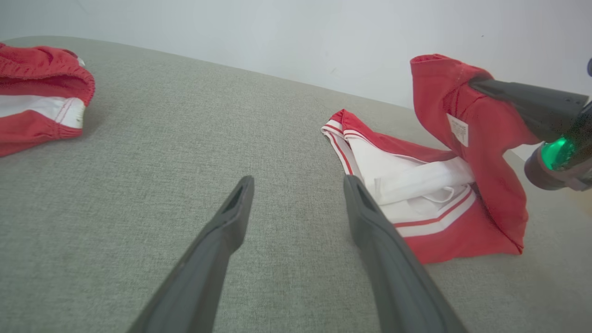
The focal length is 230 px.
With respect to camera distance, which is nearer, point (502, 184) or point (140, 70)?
point (502, 184)

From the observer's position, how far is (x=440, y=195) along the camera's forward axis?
24.5 centimetres

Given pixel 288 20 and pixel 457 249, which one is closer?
pixel 457 249

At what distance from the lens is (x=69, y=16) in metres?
0.443

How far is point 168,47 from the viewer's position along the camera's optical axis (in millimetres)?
511

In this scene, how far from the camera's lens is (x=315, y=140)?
0.905 feet

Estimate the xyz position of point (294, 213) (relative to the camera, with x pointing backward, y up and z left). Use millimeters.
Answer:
(-199, -32, 1)

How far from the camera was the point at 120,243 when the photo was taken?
5.82 inches

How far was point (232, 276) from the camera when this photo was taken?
0.156 metres

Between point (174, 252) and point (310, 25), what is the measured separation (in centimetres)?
56.3

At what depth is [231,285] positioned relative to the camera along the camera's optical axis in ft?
0.500

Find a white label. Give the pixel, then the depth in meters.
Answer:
[457,130], 0.215 meters

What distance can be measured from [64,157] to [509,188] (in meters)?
0.406

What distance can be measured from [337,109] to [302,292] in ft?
0.944

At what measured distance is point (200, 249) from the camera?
0.227 feet

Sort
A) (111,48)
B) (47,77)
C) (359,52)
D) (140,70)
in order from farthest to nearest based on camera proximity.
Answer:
(359,52), (111,48), (140,70), (47,77)

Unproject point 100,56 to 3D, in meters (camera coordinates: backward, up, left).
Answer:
(-0.302, 0.172, 0.276)

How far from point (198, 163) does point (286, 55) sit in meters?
0.464
